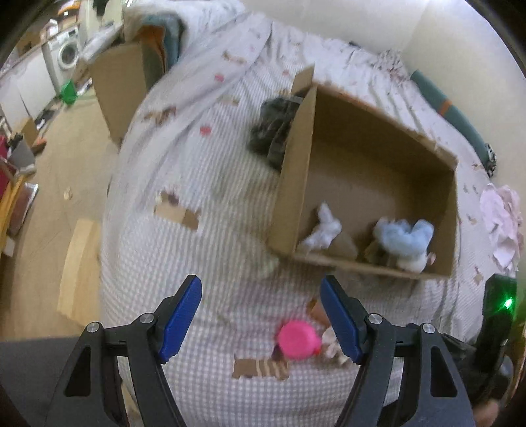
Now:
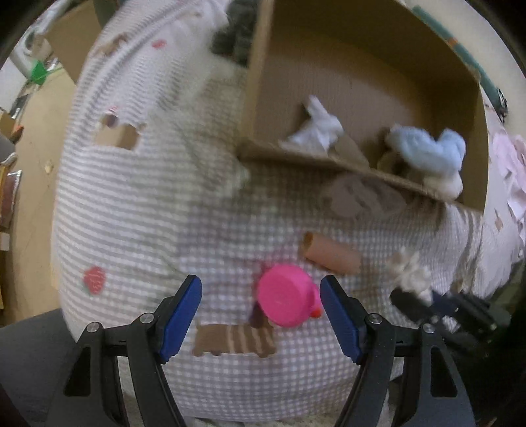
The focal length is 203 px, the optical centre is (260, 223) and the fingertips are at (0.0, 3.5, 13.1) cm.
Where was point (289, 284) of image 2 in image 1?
[300, 332]
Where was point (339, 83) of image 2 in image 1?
[342, 188]
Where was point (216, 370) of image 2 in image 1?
[247, 388]
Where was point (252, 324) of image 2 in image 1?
[273, 358]
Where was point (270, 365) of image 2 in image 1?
[286, 386]
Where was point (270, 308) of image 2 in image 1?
[286, 346]
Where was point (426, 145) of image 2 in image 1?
[400, 237]
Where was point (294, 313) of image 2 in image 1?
[302, 350]
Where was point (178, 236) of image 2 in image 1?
[230, 298]
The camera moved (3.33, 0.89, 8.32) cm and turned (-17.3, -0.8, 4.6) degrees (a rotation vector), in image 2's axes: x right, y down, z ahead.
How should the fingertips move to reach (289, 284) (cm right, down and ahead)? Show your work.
Same point in image 1: (300, 332)
Lens distortion: too large to triangulate
Depth by eye: about 13.1 cm
Right of the camera: about 1.9 cm
Down from the camera: about 4.1 cm
Offset = (right, down, depth) - fingertips = (1.9, 4.1, 13.1) - (0.0, 3.5, 13.1) = (1.9, 0.6, 0.0) cm
If I closed now, would that point be between the fingertips? yes
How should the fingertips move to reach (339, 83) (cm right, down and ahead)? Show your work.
Same point in image 1: (342, 188)
Lens distortion: too large to triangulate
Depth by eye: about 16.8 cm
Right of the camera: about 8.4 cm
Down from the camera: about -15.1 cm
Offset = (right, down, depth) - fingertips = (8.4, -15.1, 16.8) - (0.0, 3.5, 13.1) = (8.4, -18.6, 3.7) cm
If I closed now, would that point be between the fingertips? no
